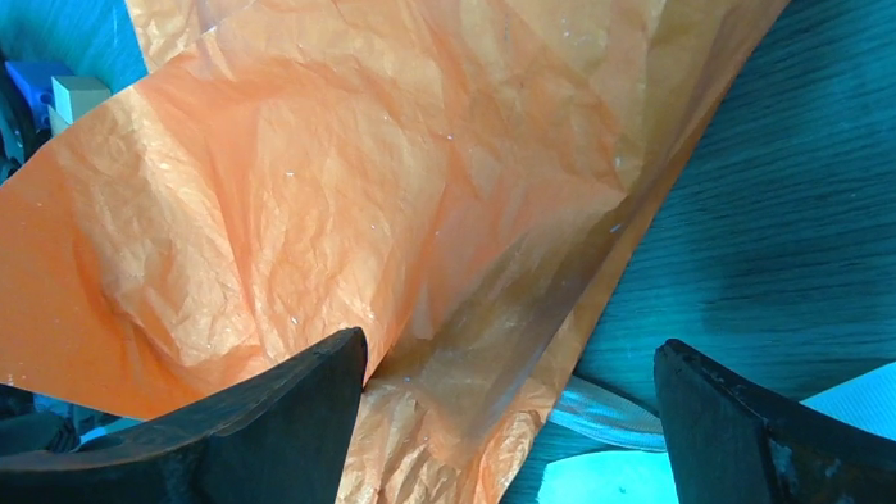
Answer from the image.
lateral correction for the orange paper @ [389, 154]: left
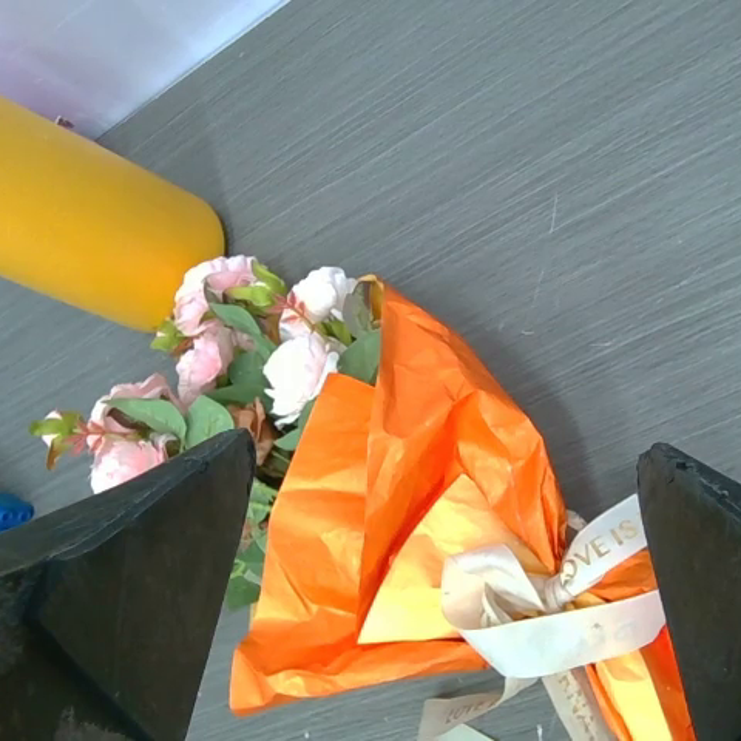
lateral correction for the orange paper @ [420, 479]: left
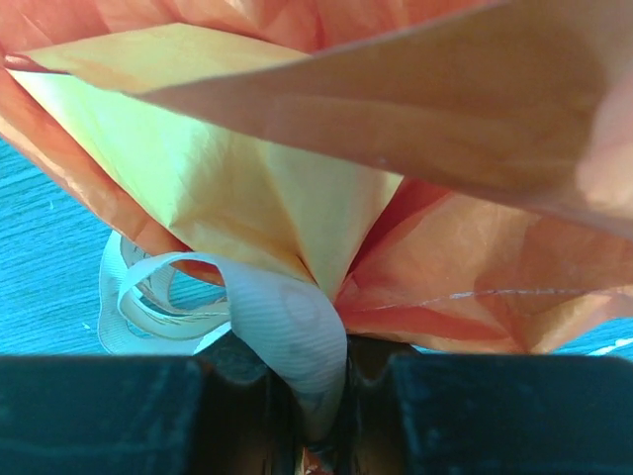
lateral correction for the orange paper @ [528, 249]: right
